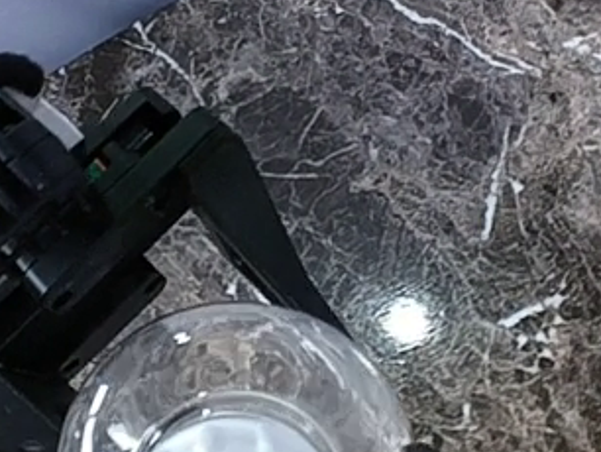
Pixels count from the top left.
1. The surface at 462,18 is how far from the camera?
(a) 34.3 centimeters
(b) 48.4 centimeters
b
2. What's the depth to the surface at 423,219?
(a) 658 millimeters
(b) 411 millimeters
b
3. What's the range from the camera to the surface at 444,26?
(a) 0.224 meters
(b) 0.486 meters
b
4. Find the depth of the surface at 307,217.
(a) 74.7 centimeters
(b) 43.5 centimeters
b
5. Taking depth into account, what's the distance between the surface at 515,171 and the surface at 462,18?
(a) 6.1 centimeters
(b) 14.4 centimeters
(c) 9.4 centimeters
b
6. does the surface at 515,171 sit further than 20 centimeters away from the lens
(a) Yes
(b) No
a
